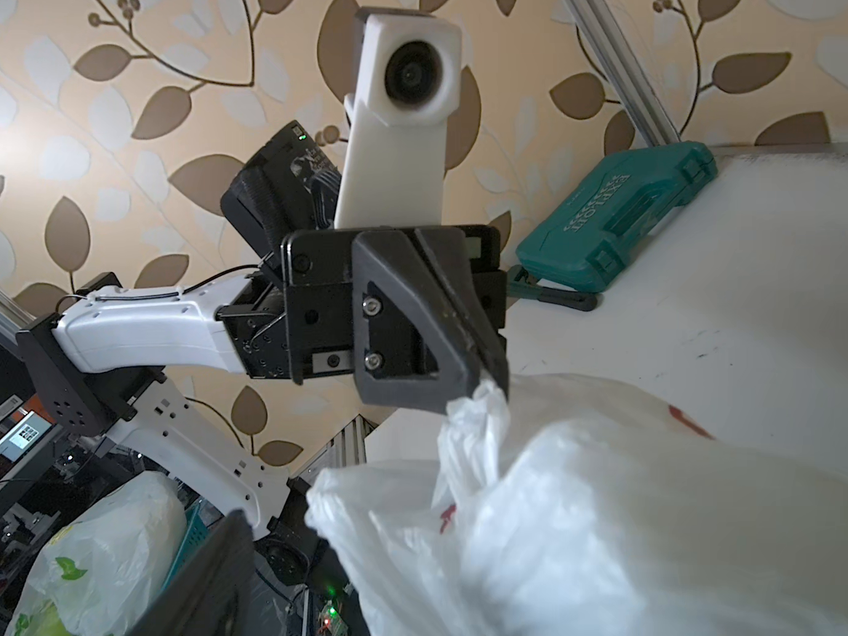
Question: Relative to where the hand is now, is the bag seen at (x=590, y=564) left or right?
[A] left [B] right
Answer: B

